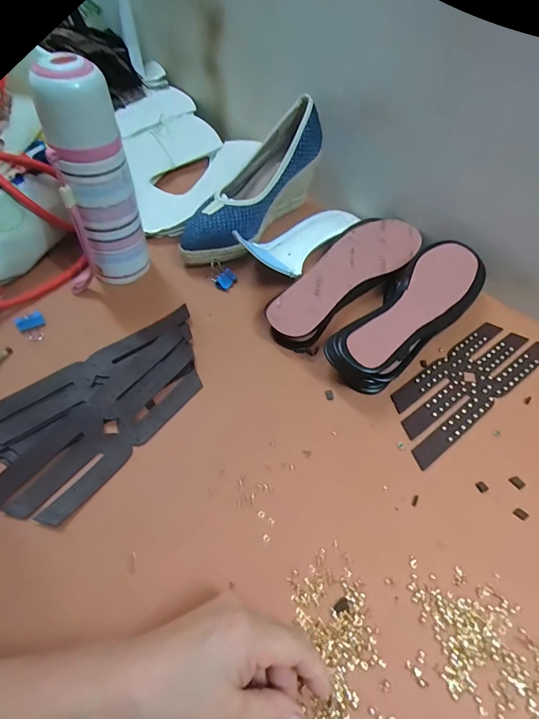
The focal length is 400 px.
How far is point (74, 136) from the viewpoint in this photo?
12.81 inches

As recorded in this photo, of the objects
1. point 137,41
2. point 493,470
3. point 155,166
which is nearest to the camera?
point 493,470

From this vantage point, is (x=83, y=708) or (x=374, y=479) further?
(x=374, y=479)

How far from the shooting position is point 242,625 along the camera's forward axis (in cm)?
22.2

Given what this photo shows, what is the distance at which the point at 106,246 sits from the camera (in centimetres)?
40.6

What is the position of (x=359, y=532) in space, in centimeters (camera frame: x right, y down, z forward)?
(7.3, 13.9, 31.8)

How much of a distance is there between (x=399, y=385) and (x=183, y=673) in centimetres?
29.1

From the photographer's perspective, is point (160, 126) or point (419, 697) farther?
point (160, 126)

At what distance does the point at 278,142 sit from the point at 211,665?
504 mm

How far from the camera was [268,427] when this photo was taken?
0.37m

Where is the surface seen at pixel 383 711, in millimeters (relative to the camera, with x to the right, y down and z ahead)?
(73, 226, 254)

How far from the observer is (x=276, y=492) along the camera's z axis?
332mm

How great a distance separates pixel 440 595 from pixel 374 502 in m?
0.08

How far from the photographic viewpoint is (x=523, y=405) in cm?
39.2

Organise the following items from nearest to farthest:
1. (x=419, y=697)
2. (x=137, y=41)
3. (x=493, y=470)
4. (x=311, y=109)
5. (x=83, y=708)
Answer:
1. (x=83, y=708)
2. (x=419, y=697)
3. (x=493, y=470)
4. (x=311, y=109)
5. (x=137, y=41)

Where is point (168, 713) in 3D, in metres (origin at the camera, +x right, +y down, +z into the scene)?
(-0.052, 0.181, 0.203)

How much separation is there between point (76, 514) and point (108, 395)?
0.10m

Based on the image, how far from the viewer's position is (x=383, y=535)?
317 millimetres

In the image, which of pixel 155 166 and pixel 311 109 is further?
pixel 155 166

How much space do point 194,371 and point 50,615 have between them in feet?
0.71

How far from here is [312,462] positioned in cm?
34.7

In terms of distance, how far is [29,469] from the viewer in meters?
0.33

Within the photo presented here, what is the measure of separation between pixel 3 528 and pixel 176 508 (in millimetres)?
132
